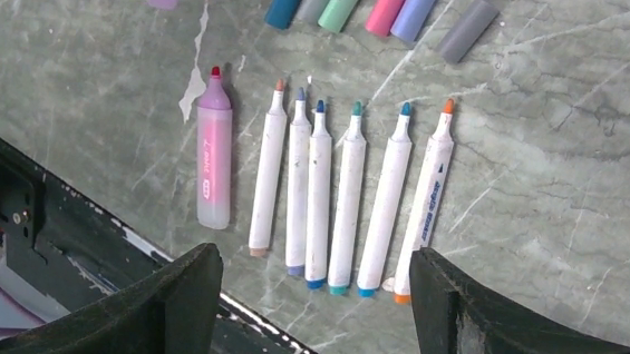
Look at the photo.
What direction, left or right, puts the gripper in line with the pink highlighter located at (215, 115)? left
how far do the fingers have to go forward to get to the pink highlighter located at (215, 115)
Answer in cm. 14.5 cm
